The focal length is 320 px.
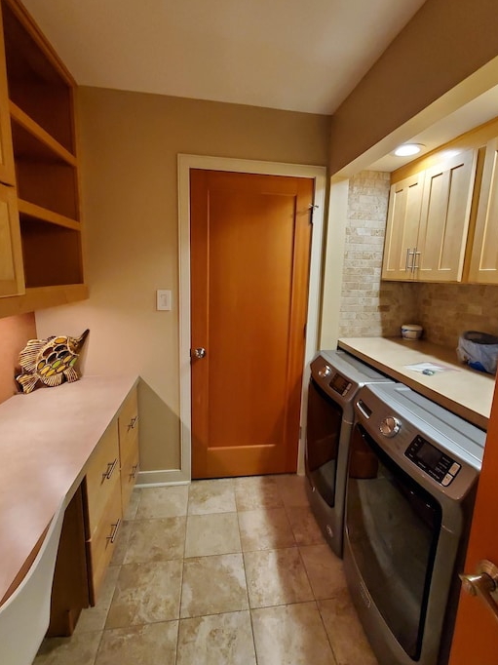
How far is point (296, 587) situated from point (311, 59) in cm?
246

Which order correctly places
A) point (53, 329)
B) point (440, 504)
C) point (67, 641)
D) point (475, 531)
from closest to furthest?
point (475, 531)
point (440, 504)
point (67, 641)
point (53, 329)

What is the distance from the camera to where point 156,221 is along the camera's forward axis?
6.38ft

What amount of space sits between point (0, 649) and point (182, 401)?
154cm

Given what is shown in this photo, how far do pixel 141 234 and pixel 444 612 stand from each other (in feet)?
6.87

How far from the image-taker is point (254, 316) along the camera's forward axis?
213 cm

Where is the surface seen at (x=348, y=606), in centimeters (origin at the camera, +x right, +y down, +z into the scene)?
(45, 122, 143)

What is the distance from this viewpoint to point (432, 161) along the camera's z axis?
1753mm

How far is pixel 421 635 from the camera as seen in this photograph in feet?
3.14

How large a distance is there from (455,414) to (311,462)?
106 centimetres

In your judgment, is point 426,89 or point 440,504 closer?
point 440,504

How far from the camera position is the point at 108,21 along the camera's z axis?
1.32 meters

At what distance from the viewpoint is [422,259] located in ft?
5.98

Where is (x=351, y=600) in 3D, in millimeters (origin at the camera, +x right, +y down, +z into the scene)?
(469, 1215, 1451)

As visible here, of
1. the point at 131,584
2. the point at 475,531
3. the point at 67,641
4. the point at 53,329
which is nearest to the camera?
the point at 475,531

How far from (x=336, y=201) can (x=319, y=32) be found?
0.87 m

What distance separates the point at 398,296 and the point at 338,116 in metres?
1.23

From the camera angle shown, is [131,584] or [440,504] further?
[131,584]

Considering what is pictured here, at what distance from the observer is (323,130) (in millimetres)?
1986

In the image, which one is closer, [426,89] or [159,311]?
[426,89]

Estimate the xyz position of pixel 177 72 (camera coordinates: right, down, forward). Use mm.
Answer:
(-349, -1292, 1618)

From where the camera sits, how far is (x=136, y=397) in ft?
6.86

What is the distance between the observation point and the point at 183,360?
2107 mm
